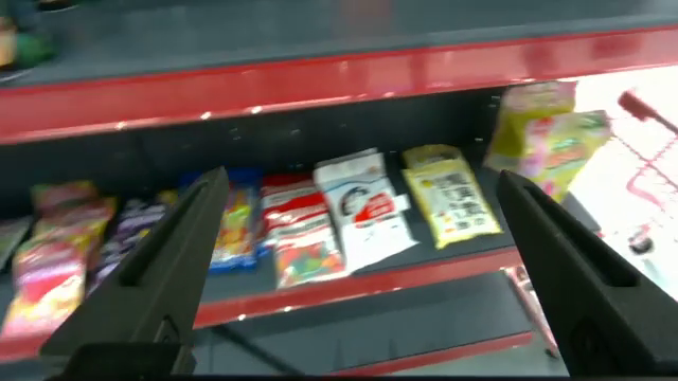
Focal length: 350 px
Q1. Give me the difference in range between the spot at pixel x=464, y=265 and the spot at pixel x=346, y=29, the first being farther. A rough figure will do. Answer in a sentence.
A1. The spot at pixel x=464, y=265 is 0.31 metres farther back.

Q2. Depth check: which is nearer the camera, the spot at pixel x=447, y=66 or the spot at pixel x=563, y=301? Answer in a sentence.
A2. The spot at pixel x=563, y=301 is closer to the camera.

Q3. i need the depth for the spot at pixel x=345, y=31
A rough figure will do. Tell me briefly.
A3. Roughly 0.32 metres.

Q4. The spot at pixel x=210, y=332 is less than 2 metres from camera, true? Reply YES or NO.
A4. YES

